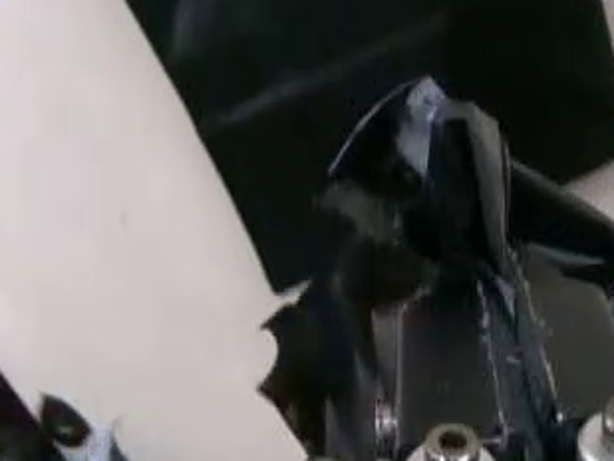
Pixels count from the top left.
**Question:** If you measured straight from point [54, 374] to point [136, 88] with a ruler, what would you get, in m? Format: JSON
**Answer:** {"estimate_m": 0.335}

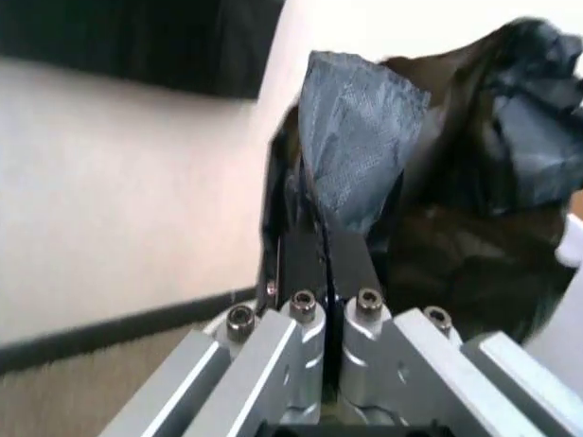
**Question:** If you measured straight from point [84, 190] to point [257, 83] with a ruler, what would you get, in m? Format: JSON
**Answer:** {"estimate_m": 0.265}

